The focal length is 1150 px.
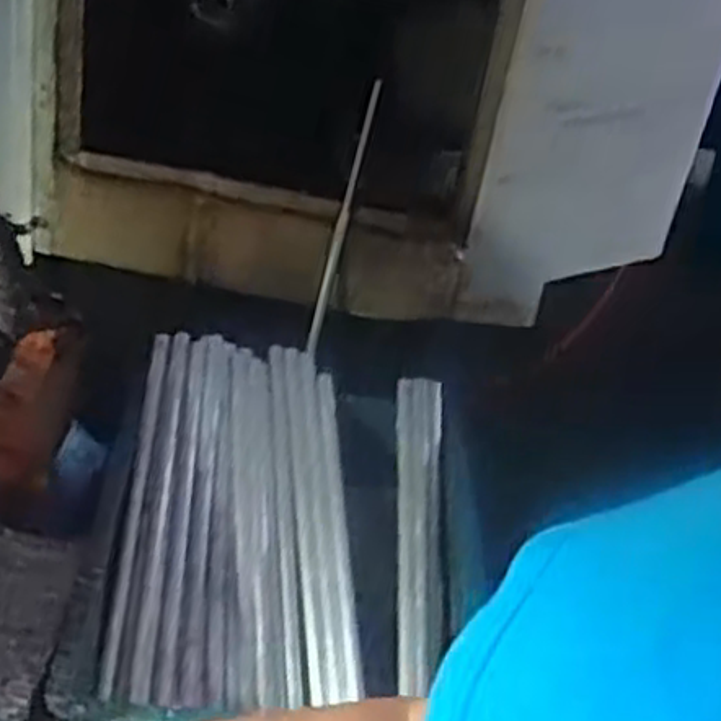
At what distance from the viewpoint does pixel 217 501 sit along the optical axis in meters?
0.845

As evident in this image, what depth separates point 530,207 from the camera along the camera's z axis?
1497 millimetres

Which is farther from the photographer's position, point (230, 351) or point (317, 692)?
point (230, 351)

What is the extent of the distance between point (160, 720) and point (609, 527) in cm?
35.7

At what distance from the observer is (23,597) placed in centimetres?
70.6

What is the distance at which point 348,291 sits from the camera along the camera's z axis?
1.426m

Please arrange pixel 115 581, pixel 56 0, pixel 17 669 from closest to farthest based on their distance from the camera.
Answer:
pixel 17 669 < pixel 115 581 < pixel 56 0

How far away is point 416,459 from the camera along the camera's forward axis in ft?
2.927

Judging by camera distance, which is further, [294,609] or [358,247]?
[358,247]

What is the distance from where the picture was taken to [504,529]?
5.891 feet

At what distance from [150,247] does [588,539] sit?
48.48 inches

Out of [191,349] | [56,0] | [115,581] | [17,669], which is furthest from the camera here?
[56,0]

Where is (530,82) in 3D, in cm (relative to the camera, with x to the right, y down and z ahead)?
(19.5, -32.0, 134.0)

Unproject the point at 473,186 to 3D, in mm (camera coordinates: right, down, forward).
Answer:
(138, -212, 1416)

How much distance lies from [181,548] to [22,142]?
80.2cm

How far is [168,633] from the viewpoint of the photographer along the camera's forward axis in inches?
30.39

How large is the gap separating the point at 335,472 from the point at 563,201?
2.417 feet

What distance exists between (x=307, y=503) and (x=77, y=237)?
0.777 metres

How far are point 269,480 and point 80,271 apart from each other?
0.779 metres

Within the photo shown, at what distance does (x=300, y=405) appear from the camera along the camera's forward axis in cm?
90.7

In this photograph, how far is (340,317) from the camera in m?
1.446

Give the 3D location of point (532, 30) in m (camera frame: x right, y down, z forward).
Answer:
(0.188, -0.361, 1.272)
